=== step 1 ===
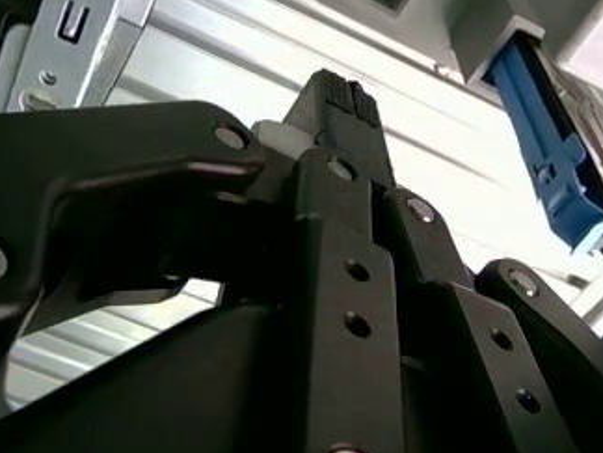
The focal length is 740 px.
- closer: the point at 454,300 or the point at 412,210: point at 454,300
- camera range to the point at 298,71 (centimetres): 37
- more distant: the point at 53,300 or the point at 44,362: point at 44,362
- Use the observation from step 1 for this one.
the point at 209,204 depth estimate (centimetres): 11
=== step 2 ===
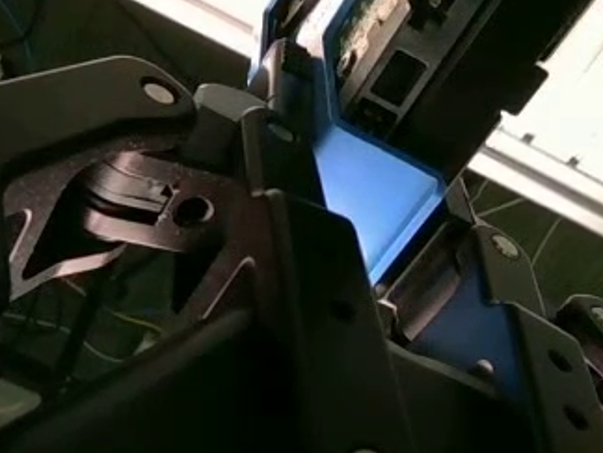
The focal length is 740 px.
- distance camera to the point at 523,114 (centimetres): 51
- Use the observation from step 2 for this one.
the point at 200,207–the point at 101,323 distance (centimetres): 168
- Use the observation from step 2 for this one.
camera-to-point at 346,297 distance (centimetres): 9
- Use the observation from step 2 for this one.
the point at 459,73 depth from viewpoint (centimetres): 12
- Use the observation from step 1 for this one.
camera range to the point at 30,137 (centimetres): 9
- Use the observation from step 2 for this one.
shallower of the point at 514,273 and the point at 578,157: point at 514,273
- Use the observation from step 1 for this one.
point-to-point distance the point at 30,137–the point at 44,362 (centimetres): 45
